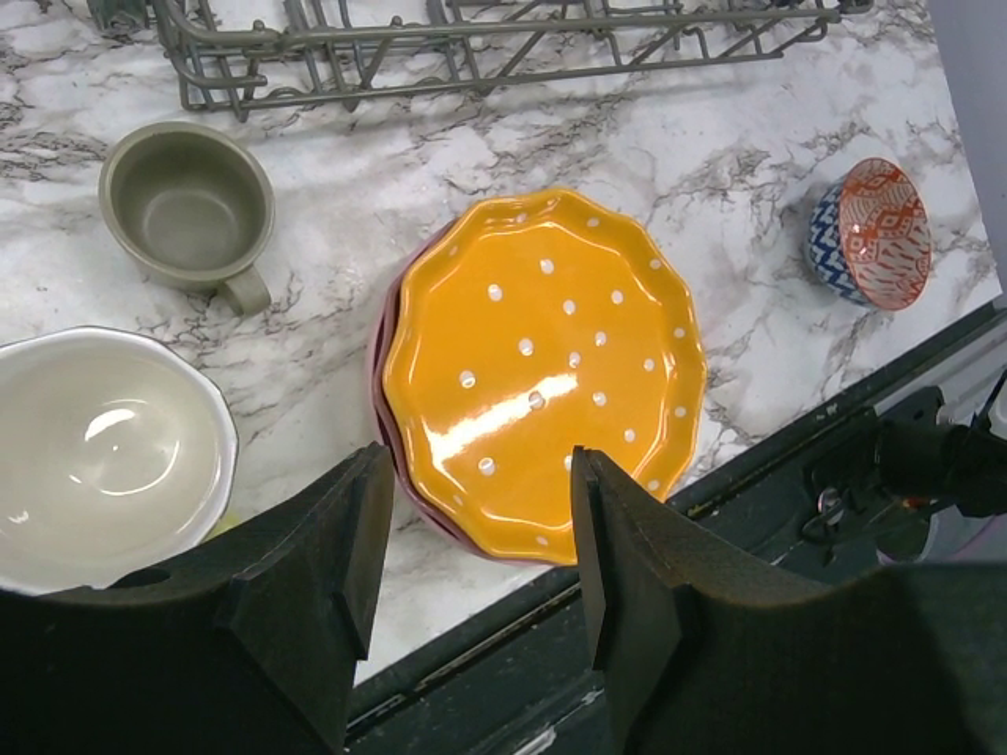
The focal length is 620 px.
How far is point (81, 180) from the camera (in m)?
0.285
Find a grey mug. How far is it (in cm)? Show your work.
Location: (183, 192)
Edge pixels: (165, 284), (226, 137)
Apparent span = √((226 − 165)² + (284 − 137)²) = 159 px
Actual span ≈ 6.9 cm
Depth = focal length × actual span ÷ apparent span = 620 × 6.9 ÷ 159 = 26.9 cm
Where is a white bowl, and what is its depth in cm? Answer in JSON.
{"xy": [117, 436], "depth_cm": 28.3}
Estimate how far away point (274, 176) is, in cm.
32.4
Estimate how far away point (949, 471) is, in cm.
47.0
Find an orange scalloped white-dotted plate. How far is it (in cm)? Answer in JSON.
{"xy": [546, 338], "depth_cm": 33.6}
